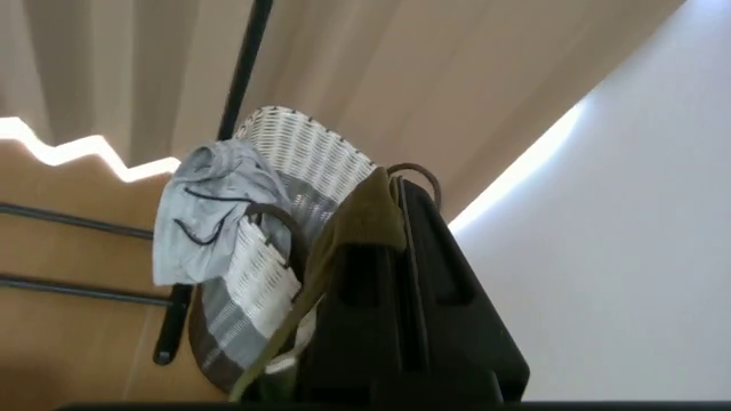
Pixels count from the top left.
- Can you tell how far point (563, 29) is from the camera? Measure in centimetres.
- I'd estimate 77.6 centimetres.
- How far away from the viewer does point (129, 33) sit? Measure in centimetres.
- 70.8 centimetres from the camera.
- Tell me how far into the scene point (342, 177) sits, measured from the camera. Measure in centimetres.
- I'd estimate 70.8 centimetres.
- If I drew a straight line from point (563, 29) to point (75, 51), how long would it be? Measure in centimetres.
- That's roughly 98.4 centimetres.
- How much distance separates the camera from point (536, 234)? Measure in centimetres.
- Looks like 92.8 centimetres.
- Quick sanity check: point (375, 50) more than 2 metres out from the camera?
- no
